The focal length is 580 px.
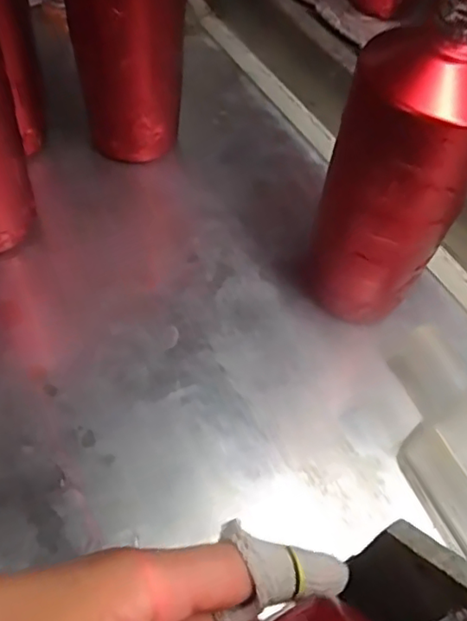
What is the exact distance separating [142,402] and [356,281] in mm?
157

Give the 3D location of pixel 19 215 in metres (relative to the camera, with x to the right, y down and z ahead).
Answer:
(-0.150, -0.067, 0.407)

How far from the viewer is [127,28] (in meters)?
0.38

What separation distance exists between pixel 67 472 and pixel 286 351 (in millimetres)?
154

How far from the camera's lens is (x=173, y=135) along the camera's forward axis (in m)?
0.48

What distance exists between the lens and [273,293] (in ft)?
1.38

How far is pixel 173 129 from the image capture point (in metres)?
0.48

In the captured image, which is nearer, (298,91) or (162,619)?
(162,619)

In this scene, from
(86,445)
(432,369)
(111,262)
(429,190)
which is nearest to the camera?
(429,190)

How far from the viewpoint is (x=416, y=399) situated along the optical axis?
37.9 centimetres

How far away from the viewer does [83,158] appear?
1.584 ft

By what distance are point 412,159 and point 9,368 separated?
0.27 meters

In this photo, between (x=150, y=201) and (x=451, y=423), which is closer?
(x=451, y=423)

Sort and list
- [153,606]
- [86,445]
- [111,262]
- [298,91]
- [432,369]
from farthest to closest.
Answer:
[298,91]
[111,262]
[432,369]
[86,445]
[153,606]

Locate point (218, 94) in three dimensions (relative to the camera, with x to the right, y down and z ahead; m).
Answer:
(-0.014, -0.206, 0.548)

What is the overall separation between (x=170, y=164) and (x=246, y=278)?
13.7 cm

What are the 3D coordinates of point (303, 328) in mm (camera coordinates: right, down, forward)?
(48, 12, 400)

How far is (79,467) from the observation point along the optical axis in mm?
338

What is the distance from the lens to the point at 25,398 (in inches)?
14.19

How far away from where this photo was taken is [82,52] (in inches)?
17.09

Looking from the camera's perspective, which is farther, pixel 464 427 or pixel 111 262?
pixel 111 262

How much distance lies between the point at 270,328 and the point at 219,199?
0.13m

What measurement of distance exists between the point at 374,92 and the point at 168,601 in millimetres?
250
